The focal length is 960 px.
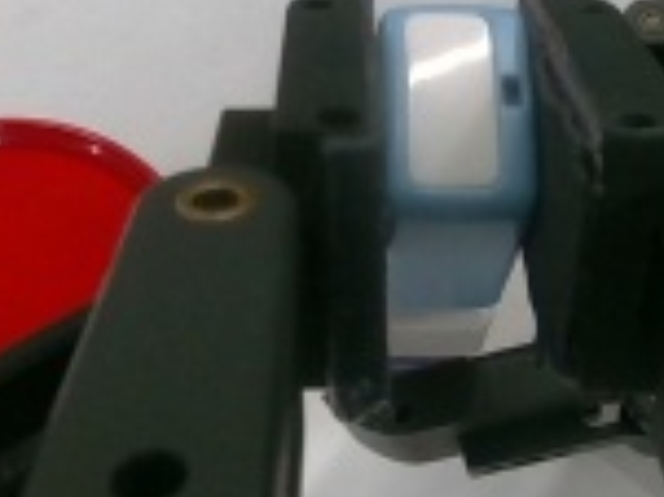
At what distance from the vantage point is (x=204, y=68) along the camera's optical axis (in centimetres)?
27.3

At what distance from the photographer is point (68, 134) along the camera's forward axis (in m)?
0.23

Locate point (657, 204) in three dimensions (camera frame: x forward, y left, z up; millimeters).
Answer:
(82, -29, 4)

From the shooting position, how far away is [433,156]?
0.323 feet

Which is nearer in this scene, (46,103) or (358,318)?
(358,318)

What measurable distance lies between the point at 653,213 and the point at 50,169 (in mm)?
168

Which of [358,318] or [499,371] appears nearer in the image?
[358,318]

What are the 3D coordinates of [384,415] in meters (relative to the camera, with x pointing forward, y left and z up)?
(0.138, -0.008, -0.023)

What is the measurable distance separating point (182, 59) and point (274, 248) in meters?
0.21

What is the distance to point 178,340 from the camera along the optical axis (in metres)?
0.07

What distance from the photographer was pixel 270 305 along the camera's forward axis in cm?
6.8

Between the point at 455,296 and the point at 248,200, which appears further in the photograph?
the point at 455,296

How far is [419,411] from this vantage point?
13.7cm

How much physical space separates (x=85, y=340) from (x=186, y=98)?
0.677 feet

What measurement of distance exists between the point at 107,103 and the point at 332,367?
0.595 ft

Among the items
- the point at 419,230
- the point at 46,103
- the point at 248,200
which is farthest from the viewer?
the point at 46,103

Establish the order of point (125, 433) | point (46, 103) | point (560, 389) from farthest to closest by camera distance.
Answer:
point (46, 103) → point (560, 389) → point (125, 433)

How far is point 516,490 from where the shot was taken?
0.21 metres

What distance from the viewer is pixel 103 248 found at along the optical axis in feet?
0.70

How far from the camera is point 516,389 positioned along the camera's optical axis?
136mm

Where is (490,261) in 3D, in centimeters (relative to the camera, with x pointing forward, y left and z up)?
(10.5, -1.8, -0.1)

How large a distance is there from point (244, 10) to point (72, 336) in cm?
22.6
